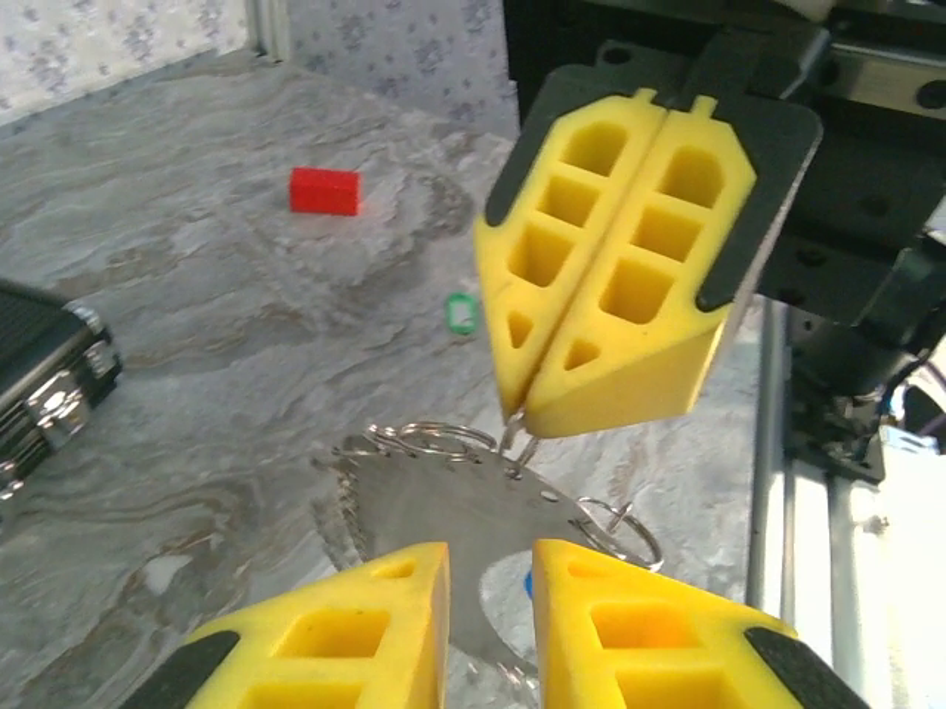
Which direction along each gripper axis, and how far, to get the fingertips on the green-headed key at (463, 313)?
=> left: 0.019 m / down: 0.097 m / forward: 0.360 m
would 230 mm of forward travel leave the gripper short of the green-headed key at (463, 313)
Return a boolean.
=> true
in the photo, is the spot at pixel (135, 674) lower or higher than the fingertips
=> lower
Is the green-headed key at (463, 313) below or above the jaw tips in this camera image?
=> above
